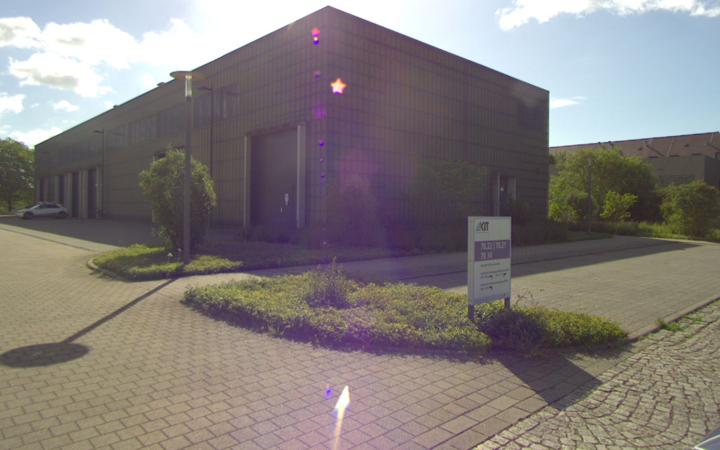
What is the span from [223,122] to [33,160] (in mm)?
56687

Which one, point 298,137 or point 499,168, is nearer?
point 298,137

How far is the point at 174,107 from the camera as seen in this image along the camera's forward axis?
33.2 m

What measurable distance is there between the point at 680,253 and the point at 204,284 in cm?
1655

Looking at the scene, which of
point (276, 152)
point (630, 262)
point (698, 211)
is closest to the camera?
point (630, 262)

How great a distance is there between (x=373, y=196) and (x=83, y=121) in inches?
1718

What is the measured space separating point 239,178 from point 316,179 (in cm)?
686

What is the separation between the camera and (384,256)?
14051mm

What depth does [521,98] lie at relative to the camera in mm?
34636

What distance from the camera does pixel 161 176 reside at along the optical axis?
13.4 m

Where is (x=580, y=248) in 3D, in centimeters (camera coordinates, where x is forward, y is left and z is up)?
(1815, -790, -79)

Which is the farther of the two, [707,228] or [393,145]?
[707,228]

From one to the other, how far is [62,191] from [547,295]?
195 ft

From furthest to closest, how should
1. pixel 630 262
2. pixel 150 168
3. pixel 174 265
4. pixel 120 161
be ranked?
pixel 120 161 > pixel 630 262 > pixel 150 168 > pixel 174 265

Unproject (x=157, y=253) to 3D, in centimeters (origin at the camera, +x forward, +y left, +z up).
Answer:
(1236, 533, -73)

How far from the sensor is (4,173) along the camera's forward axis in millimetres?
73341

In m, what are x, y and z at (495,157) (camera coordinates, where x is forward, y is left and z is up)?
(32.45, -8.82, 4.27)

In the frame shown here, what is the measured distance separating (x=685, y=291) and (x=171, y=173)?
39.6 ft

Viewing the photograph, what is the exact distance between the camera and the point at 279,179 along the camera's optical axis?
2501 cm

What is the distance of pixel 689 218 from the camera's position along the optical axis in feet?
92.1

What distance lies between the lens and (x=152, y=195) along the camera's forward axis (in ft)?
42.4

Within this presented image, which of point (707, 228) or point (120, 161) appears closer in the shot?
point (707, 228)

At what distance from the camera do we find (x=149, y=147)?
36.7 m
